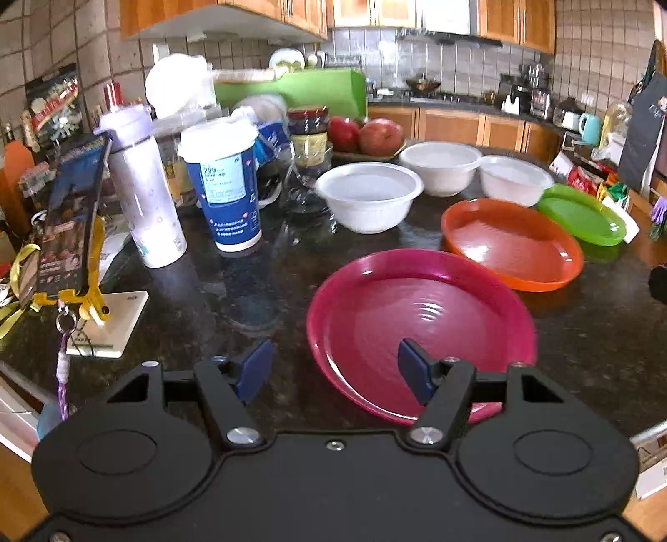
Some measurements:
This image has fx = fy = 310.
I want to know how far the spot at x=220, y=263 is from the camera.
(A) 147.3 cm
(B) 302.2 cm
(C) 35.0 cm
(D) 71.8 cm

C

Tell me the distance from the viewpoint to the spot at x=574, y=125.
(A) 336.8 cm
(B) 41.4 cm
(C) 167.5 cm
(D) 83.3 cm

C

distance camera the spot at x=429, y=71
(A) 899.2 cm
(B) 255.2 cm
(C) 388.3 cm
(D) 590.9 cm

B

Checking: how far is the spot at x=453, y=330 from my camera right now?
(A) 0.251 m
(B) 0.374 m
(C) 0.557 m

A

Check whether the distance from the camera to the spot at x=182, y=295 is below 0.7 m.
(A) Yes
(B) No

A

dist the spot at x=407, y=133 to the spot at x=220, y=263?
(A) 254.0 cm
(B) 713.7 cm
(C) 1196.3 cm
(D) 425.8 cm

A

